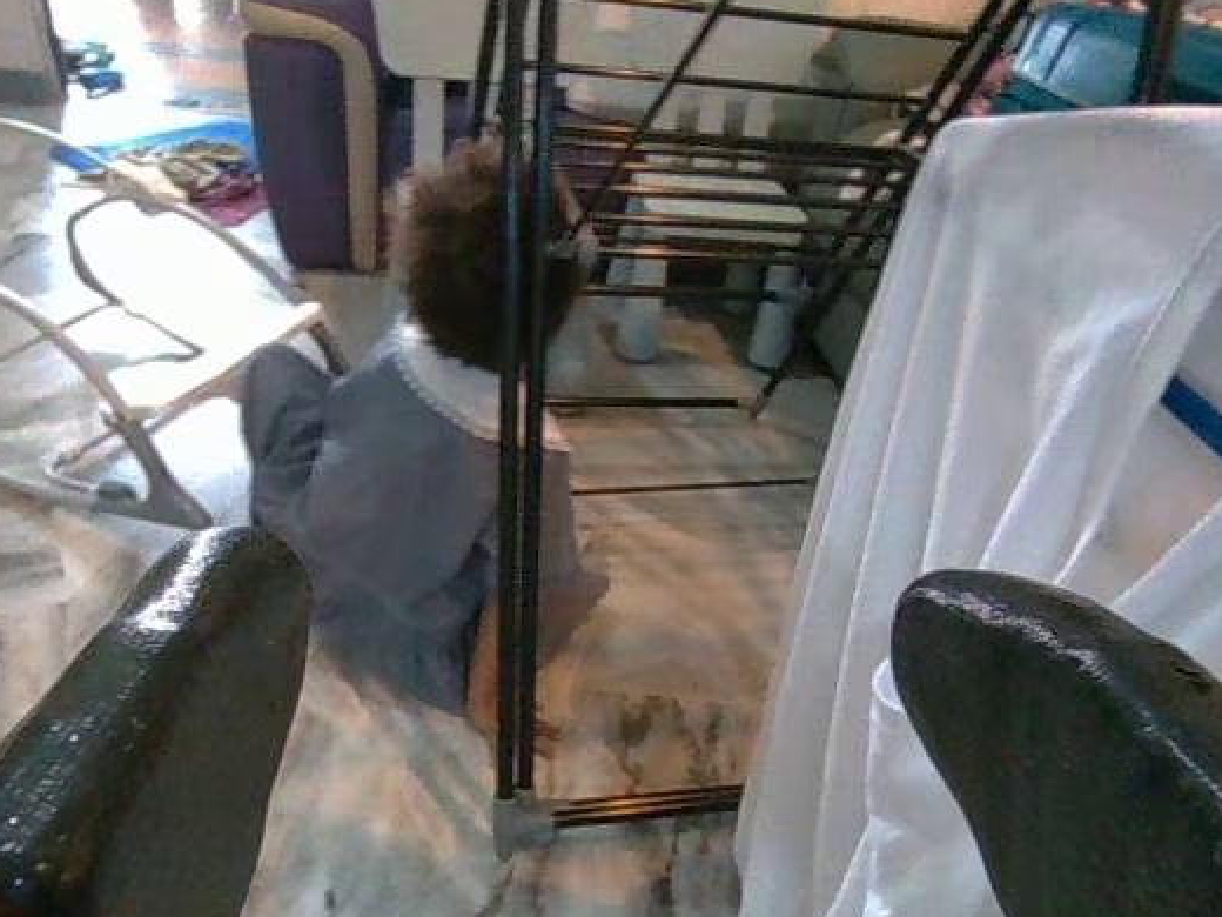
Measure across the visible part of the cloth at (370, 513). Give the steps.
Actual span ≈ 36.5 cm
Edges: (370, 358), (370, 678)
Span in pixels = 678 - 358 = 320 px
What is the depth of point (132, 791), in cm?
6.2
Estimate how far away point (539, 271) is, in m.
0.751
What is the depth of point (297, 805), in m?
0.942
